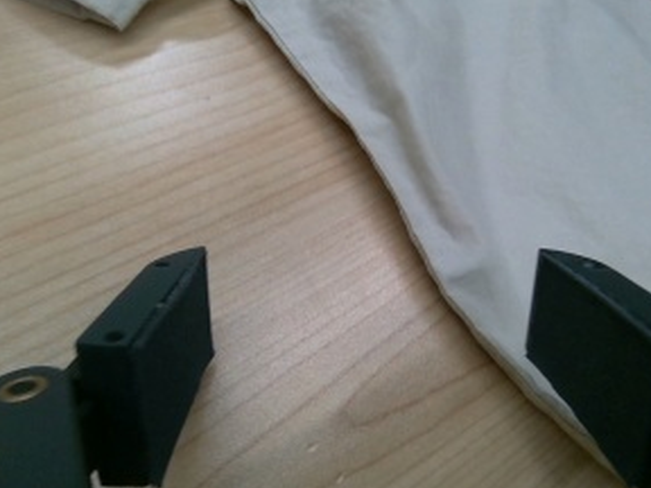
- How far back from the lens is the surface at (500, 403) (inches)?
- 4.3 inches
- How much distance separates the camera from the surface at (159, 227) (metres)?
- 0.123 metres
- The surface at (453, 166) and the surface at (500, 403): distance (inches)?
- 2.7 inches
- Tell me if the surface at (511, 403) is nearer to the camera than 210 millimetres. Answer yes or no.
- yes
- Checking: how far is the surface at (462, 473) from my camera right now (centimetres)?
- 10.0 centimetres
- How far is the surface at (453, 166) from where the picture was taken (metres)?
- 0.146 metres
